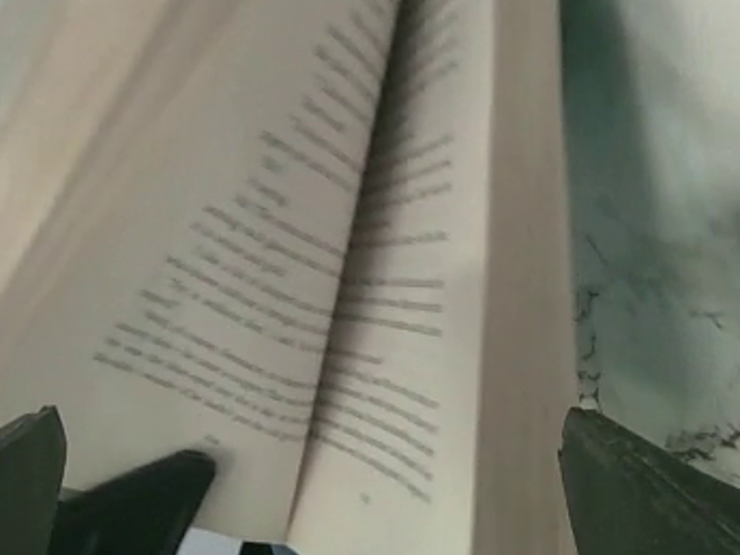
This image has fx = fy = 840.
Give me the range from the camera to point (275, 303). Reply in plain English. -> It's 22.4 centimeters away.
What's the depth to point (453, 433)? Reply in plain English. -> Maybe 17.4 centimeters.
which is nearer, point (46, 485) or point (434, 211)
Reply in plain English. -> That's point (46, 485).
Is point (445, 292) less than 40 centimeters out from the lens? Write 1 for yes and 0 for no. -> 1
Point (121, 153) and point (655, 504): which is further from the camera? Reply in plain English. -> Point (121, 153) is more distant.
Can you measure point (655, 504) to point (453, 433)? Reply in plain English. -> It comes to 7.3 centimeters.
